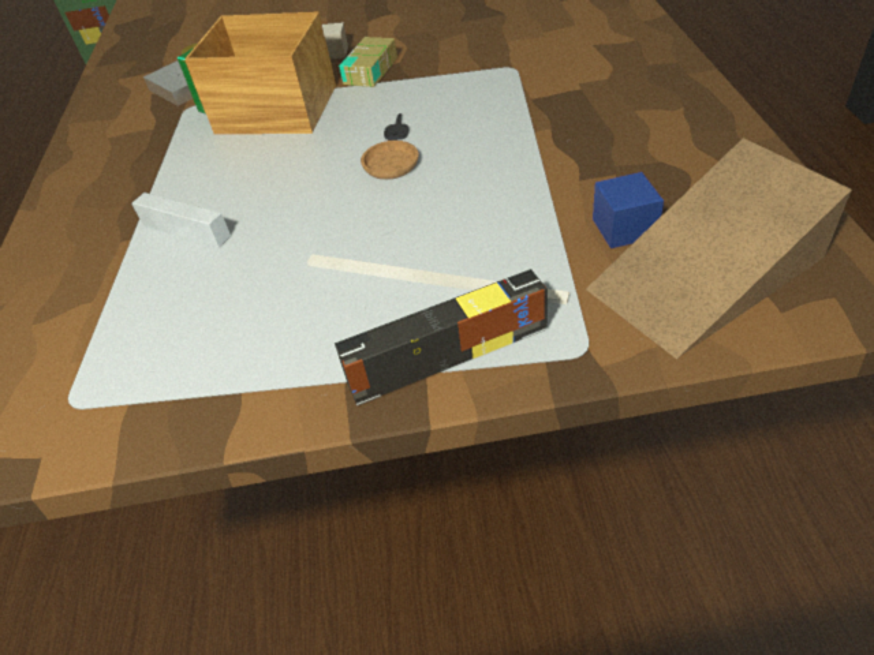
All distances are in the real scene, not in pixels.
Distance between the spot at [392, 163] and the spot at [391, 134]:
4.8 centimetres
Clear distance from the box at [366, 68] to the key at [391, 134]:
7.0 centimetres
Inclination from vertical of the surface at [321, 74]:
0 degrees
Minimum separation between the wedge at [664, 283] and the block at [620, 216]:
0.6 centimetres
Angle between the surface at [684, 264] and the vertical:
68 degrees
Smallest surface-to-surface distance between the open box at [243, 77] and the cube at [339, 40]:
6.5 centimetres
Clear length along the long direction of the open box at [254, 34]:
10.3 centimetres
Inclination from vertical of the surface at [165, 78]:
89 degrees
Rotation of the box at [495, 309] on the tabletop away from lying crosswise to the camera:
23 degrees
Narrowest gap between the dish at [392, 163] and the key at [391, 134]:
1.6 centimetres
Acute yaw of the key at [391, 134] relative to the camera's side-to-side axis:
85 degrees
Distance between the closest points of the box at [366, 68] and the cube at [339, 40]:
2.7 centimetres
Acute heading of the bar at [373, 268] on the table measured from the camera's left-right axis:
18 degrees
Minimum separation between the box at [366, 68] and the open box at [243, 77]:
0.8 centimetres
